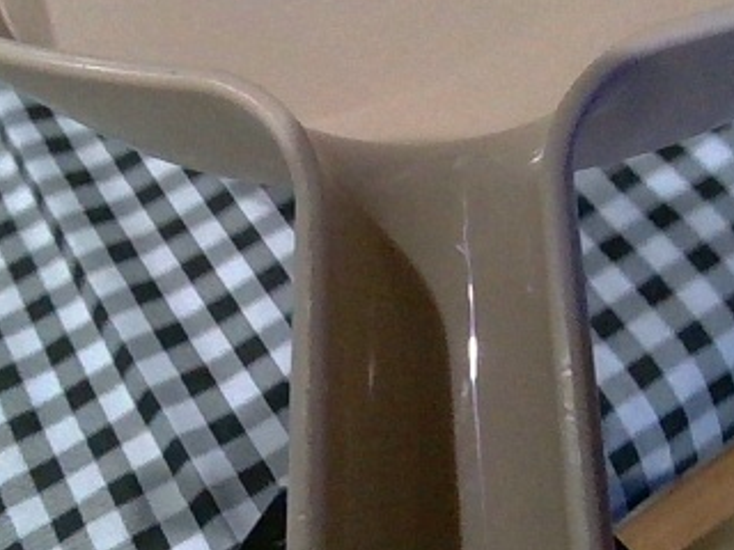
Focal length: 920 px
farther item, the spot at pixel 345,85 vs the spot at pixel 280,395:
the spot at pixel 280,395
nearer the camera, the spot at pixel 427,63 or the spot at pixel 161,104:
the spot at pixel 161,104
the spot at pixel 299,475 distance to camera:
7.9 centimetres
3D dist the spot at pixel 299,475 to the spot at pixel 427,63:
10.8 centimetres
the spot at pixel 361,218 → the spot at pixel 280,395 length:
20.8 centimetres
